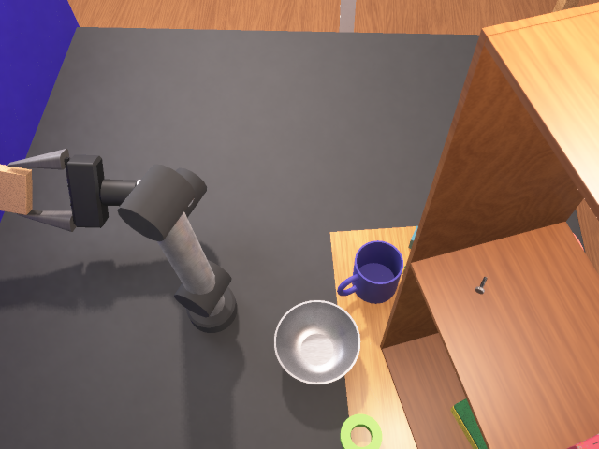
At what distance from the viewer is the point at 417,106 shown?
1.146 m

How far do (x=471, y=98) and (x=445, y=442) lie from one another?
0.597 meters

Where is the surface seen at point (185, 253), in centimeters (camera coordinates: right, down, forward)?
(-14.8, 3.8, 70.8)

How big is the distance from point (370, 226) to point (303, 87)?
1.220 feet

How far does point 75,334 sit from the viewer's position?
0.915 m

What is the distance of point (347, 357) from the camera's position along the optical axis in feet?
2.818

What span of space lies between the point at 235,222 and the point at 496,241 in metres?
0.528

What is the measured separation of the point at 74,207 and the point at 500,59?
764 millimetres

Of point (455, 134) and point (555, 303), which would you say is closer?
point (455, 134)

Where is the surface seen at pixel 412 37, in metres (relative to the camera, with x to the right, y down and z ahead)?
(0.259, -0.429, 1.250)

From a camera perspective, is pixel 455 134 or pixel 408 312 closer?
pixel 455 134

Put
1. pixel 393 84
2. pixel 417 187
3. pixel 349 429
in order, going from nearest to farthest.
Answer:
pixel 349 429 → pixel 417 187 → pixel 393 84

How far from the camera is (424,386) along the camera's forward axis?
845 millimetres

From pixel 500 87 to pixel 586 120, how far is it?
0.092m

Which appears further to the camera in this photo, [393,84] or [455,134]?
[393,84]

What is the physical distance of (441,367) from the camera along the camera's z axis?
86.0cm

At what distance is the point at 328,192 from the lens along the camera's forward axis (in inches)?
41.09

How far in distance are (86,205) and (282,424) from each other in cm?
47.5

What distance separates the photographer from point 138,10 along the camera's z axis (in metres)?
2.566

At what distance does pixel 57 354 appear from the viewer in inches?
35.34

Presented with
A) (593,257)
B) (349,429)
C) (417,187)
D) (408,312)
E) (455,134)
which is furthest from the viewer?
(593,257)

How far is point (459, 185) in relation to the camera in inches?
19.05

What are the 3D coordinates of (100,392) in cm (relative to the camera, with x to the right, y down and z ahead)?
(-31.6, 26.7, 86.5)
